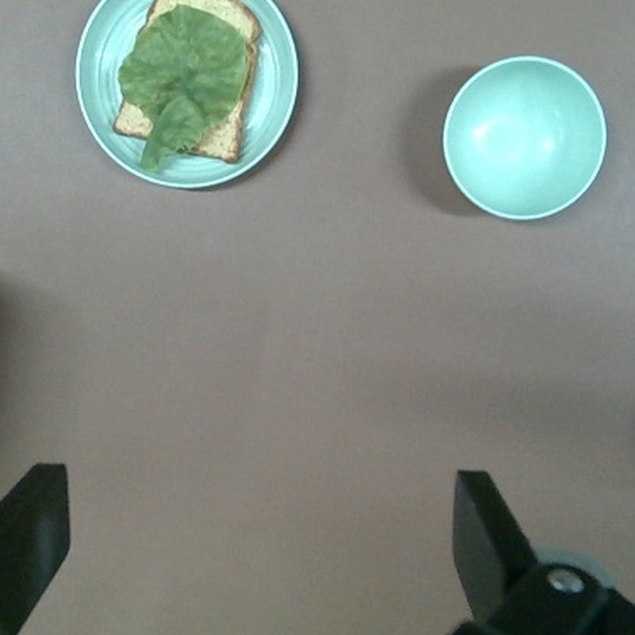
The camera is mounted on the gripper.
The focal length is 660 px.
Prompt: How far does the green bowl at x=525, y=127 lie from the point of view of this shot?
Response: 23.1 in.

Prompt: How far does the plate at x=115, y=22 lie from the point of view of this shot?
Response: 23.3 in.

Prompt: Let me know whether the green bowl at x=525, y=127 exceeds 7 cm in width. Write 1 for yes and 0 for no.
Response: 1

